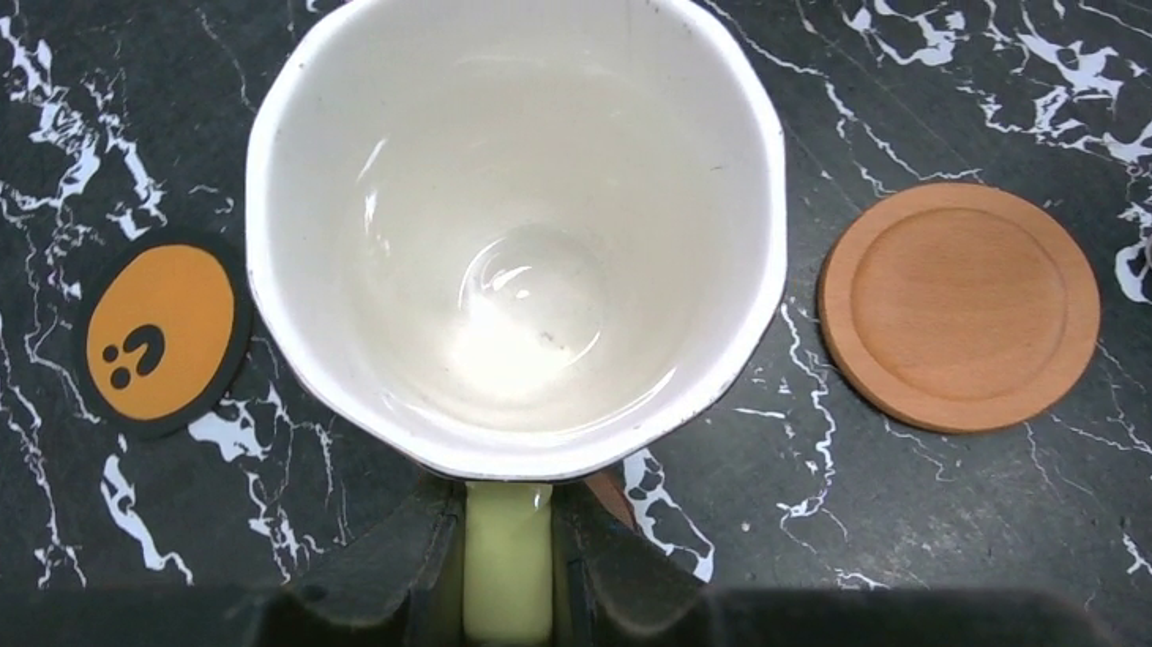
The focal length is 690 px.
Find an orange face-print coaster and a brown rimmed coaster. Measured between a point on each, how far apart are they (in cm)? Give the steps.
Orange face-print coaster: pixel (161, 338), depth ≈ 28.4 cm
Brown rimmed coaster: pixel (957, 283), depth ≈ 23.7 cm
Difference across the image ≈ 30.4 cm
Depth difference = 28.4 − 23.7 = 4.7 cm
Straight-line distance = √(difference across the image² + depth difference²) = √(30.4² + 4.7²) = 30.8 cm
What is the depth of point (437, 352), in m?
0.124
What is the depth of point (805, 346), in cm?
24.7
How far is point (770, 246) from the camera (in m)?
0.098
